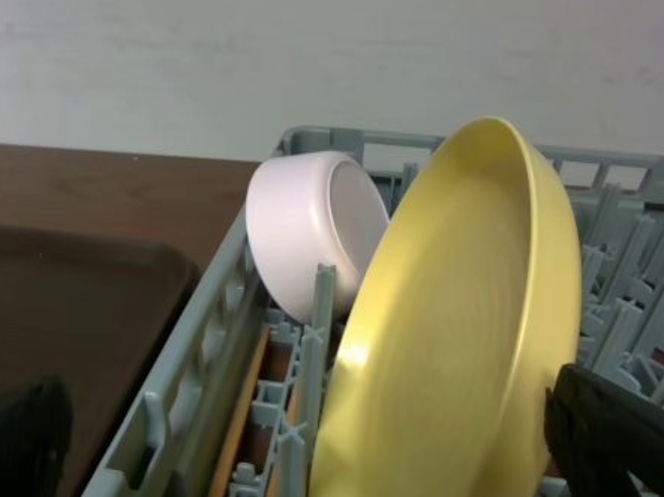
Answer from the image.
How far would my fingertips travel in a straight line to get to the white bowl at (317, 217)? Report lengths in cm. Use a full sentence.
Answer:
From the fingertips, the distance to the white bowl at (317, 217) comes to 19.0cm.
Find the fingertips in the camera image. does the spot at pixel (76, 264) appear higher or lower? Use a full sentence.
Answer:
The spot at pixel (76, 264) is higher in the camera image.
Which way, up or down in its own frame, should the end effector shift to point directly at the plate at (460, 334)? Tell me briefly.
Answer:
Move the gripper down.
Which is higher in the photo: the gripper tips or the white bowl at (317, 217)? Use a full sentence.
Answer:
In the photo, the white bowl at (317, 217) appears higher than the gripper tips.
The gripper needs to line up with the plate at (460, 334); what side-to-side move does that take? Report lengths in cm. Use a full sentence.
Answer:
I need to move sideways to line up with the plate at (460, 334), and the move is 6.7cm to the right.
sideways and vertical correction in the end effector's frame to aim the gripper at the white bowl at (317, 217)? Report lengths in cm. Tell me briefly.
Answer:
The gripper should go 0.8cm to the right and 3.7cm down.
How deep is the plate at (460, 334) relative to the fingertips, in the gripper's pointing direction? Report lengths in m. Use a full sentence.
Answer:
The forward distance from the fingertips along the tool axis to the plate at (460, 334) is 0.098m.
